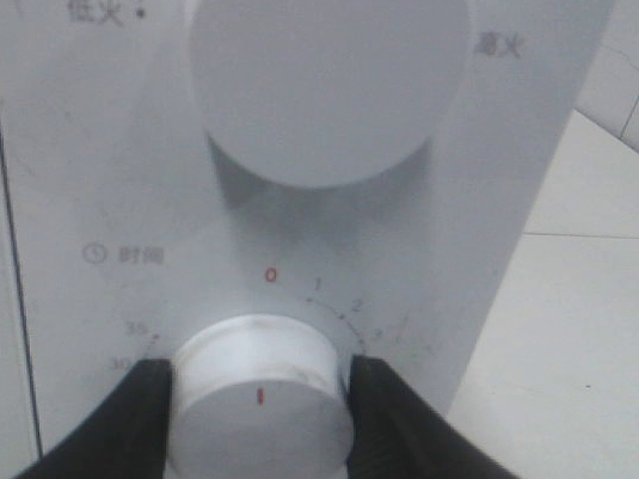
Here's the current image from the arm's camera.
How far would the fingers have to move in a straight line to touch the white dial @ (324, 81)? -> 0.069 m from the fingertips.
